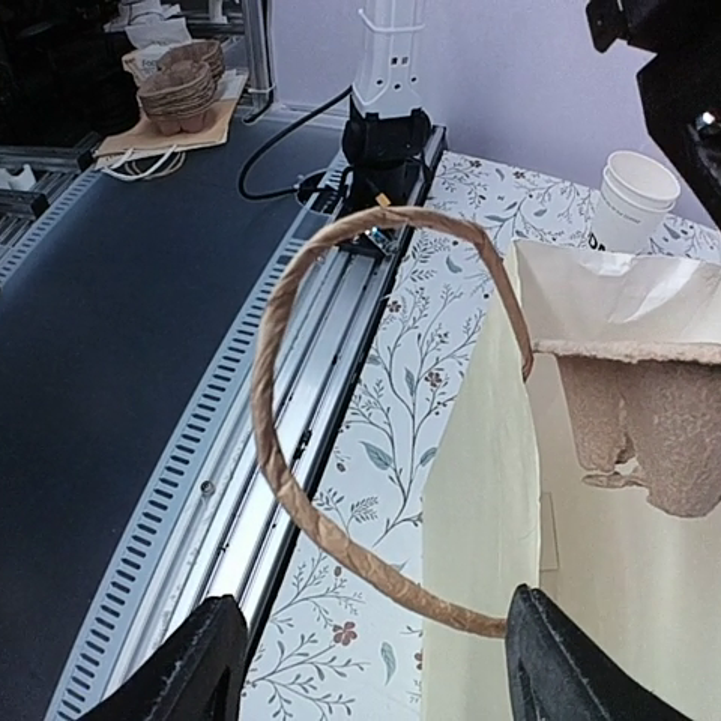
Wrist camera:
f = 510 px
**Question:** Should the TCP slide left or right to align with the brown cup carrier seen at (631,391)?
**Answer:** Right.

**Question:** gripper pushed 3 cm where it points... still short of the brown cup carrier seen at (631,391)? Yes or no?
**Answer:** Yes.

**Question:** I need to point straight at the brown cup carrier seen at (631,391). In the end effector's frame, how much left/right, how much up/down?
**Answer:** Right 7.3 cm / up 2.3 cm.

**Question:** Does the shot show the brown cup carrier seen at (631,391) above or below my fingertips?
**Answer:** Above.

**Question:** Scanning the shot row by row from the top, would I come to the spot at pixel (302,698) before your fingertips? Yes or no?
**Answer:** No.

